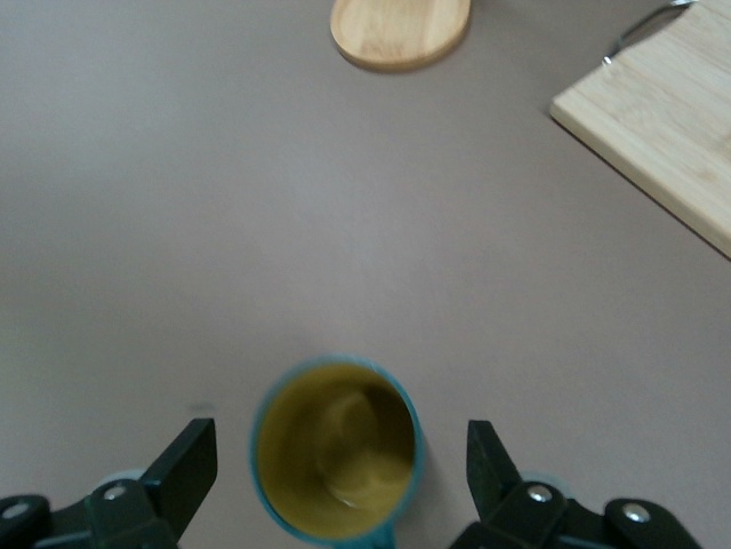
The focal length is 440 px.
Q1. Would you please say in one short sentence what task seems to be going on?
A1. The gripper seems to be lining up to grasp a mug.

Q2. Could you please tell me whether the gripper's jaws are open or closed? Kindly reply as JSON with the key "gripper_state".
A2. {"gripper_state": "open"}

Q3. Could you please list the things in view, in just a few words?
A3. Mug, round wooden piece, wooden board with metal handle, black gripper jaws

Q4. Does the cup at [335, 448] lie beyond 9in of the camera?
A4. yes

